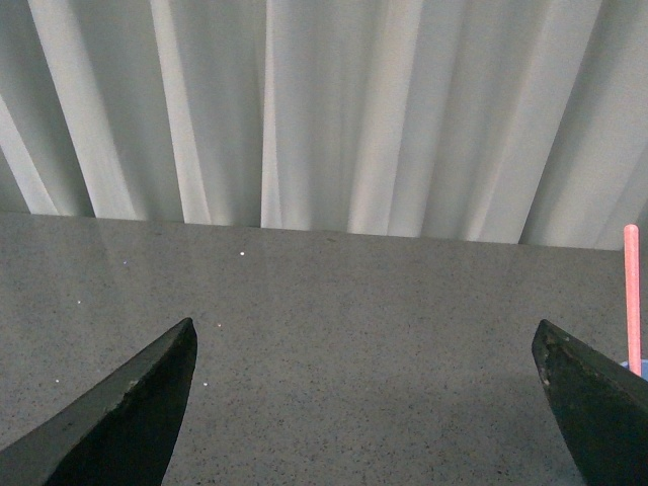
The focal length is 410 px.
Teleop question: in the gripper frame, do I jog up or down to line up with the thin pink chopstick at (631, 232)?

It's down in the gripper's frame.

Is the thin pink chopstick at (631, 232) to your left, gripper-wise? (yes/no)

No.

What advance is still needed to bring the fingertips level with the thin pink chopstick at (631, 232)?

It's 0.180 m.

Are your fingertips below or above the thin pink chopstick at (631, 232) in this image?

In the image, the fingertips are below the thin pink chopstick at (631, 232).

